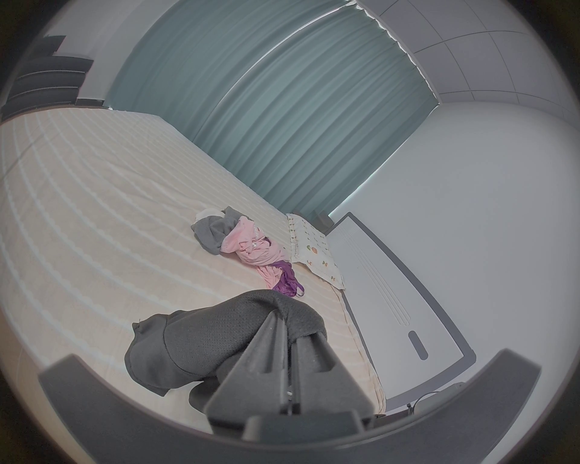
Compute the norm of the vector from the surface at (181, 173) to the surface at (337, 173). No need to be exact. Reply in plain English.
Straight line: 1.5 metres.

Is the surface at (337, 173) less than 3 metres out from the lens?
yes

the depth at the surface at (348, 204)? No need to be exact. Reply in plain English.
The depth is 1.7 metres.

